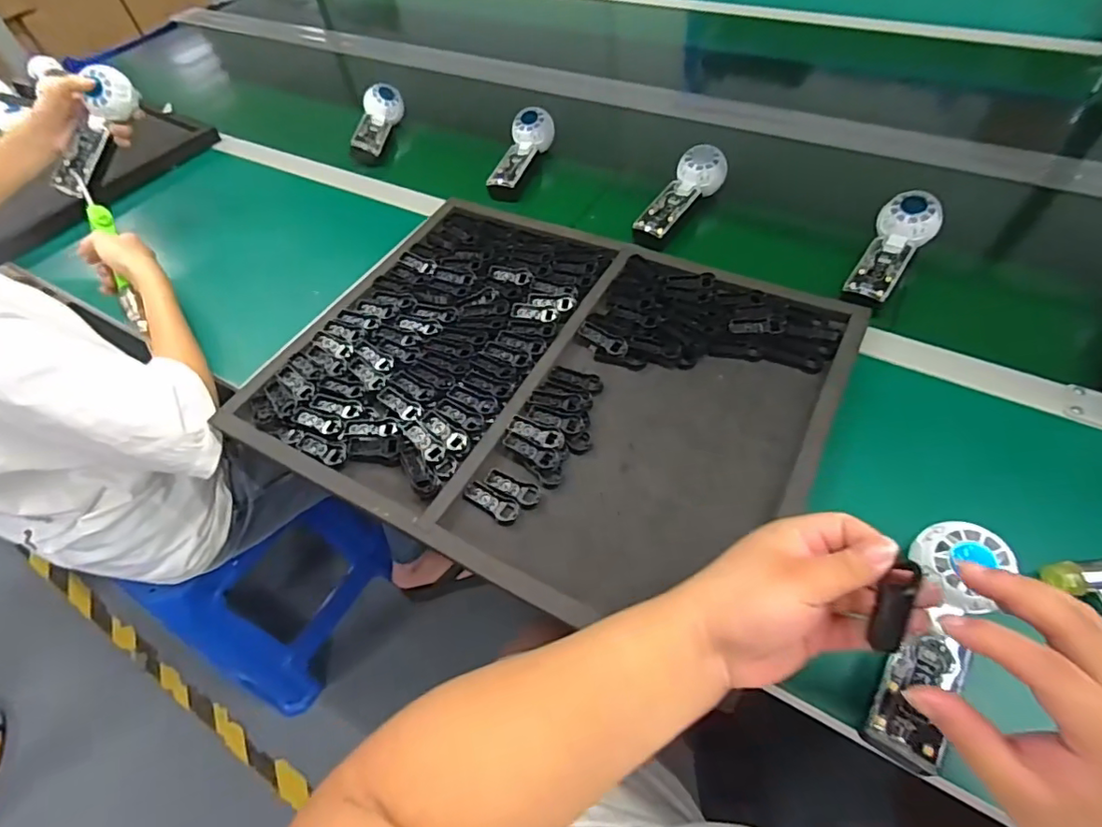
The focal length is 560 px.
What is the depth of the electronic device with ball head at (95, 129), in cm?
72.7
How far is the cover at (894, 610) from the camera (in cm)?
31.7
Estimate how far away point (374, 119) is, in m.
0.872
